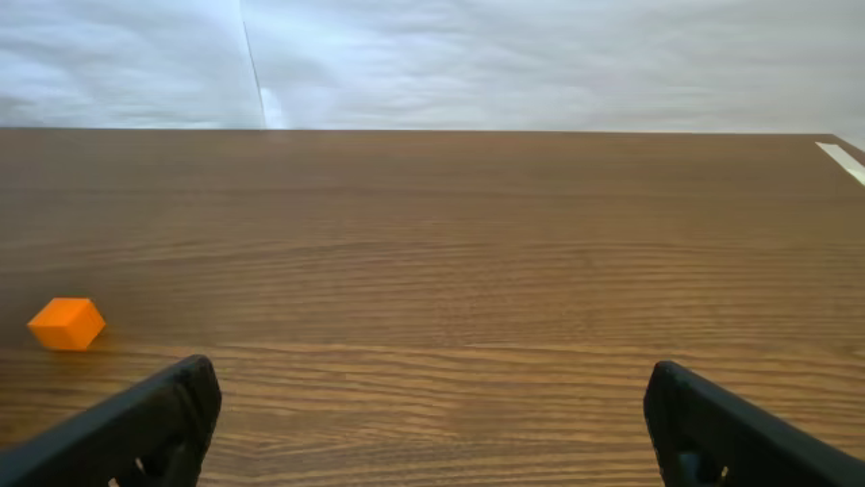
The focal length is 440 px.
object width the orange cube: 4.2 cm
